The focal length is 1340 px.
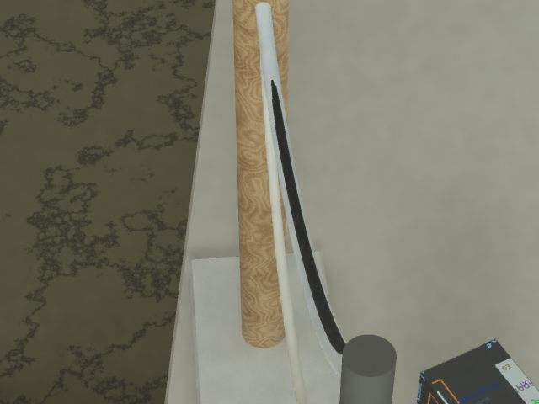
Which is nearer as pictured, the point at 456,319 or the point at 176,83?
the point at 456,319

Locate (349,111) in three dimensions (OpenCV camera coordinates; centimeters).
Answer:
(5.7, -6.5, 97.0)

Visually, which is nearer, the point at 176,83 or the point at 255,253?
the point at 255,253

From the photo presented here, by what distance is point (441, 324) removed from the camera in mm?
830

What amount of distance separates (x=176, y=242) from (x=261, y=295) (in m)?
1.119

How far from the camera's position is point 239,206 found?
0.723 metres

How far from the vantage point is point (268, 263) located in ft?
2.439

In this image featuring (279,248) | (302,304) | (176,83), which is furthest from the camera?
(176,83)

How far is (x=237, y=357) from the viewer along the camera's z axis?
0.792 metres

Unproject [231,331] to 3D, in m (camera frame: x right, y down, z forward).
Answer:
(-0.023, 0.078, 0.806)

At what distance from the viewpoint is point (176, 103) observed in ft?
6.828

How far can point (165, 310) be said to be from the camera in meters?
1.788

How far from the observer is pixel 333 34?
3.389 ft

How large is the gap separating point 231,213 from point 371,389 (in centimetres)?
58.8

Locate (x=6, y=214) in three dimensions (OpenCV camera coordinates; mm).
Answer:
(-375, 17, 1914)

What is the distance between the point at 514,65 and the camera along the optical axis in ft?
3.303

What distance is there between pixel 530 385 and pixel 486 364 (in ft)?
0.068

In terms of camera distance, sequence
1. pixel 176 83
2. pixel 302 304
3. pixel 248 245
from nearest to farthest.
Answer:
1. pixel 248 245
2. pixel 302 304
3. pixel 176 83

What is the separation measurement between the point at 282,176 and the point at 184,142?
58.95 inches

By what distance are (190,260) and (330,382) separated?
0.421 ft

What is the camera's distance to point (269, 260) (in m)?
0.742

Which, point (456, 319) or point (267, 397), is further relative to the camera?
point (456, 319)

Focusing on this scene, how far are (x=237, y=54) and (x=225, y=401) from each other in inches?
8.76
